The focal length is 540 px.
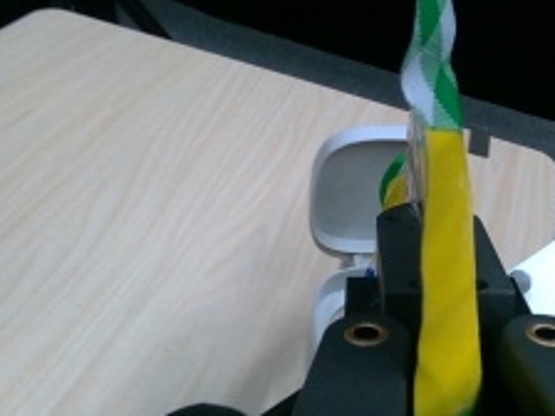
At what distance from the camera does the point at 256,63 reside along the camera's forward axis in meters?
1.777

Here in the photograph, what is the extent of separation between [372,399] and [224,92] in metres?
0.531

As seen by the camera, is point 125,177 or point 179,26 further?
point 179,26

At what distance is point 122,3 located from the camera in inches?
64.00

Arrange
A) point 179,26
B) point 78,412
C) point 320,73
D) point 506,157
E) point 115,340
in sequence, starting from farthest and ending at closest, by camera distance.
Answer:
point 179,26 → point 320,73 → point 506,157 → point 115,340 → point 78,412

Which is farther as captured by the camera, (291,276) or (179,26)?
(179,26)

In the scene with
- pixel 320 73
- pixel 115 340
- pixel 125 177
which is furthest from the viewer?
pixel 320 73

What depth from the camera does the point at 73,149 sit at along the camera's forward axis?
49.9 cm

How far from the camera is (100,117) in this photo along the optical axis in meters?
0.533

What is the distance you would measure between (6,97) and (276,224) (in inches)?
11.43

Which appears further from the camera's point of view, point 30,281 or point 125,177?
point 125,177

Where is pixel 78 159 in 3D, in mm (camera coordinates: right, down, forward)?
(-165, -41, 490)

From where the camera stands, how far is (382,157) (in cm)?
25.2

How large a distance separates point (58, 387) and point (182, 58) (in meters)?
0.379

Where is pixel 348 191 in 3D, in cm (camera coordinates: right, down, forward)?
(3.6, -0.8, 26.8)

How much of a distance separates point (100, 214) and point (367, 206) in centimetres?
24.9

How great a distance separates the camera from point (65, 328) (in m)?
0.377

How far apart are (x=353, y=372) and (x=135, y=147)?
0.465 meters

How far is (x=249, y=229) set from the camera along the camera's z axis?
440mm

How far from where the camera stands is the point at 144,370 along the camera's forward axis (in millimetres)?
354

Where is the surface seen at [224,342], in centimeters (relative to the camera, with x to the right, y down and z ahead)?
(-3.4, 9.0, 36.8)

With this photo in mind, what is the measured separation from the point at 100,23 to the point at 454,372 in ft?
2.181

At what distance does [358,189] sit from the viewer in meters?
0.269
